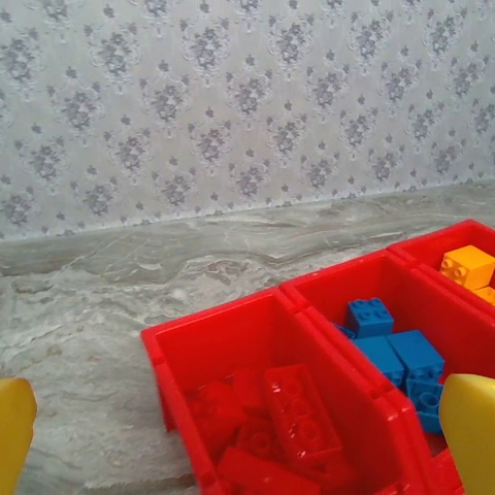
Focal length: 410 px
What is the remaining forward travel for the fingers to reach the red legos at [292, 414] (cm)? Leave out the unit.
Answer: 12.7
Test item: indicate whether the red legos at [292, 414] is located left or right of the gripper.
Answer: right
